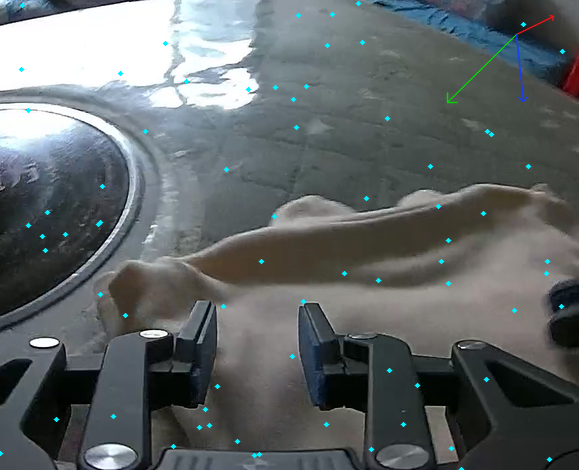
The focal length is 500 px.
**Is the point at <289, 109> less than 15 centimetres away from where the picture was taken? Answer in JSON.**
{"estimate": false}

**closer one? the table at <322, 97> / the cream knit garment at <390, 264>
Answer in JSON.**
{"estimate": "cream knit garment"}

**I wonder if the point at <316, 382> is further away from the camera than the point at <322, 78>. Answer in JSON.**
{"estimate": false}

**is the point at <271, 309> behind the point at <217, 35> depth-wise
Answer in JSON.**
{"estimate": false}

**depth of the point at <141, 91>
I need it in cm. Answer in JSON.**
{"estimate_cm": 36.9}

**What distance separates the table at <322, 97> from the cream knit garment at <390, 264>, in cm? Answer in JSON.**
{"estimate_cm": 21.6}

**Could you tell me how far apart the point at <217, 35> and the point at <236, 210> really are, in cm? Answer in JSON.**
{"estimate_cm": 29.6}

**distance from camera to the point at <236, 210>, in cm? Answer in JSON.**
{"estimate_cm": 26.7}

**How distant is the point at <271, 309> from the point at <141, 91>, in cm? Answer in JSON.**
{"estimate_cm": 25.5}

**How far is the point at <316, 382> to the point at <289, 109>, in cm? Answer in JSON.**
{"estimate_cm": 28.8}

